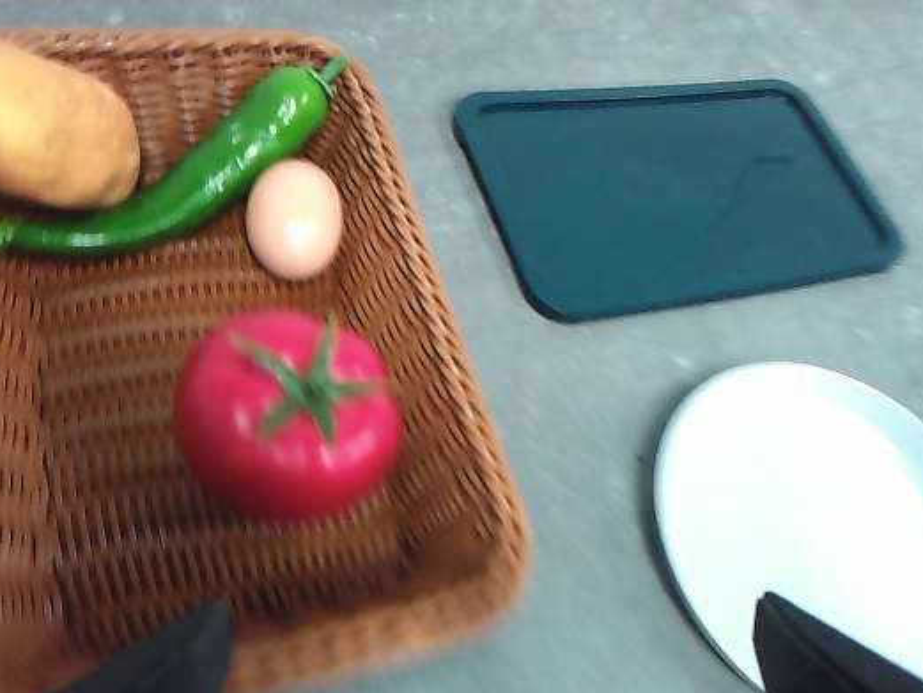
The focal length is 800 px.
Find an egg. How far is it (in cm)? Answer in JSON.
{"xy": [294, 218], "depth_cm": 35.5}
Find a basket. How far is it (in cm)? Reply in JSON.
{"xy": [22, 514], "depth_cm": 29.5}
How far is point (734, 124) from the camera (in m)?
0.540
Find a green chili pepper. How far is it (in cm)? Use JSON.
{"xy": [181, 178], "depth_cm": 36.3}
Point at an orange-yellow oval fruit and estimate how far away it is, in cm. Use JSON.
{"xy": [25, 124], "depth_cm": 29.6}
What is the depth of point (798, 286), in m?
0.487
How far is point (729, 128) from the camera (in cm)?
53.7
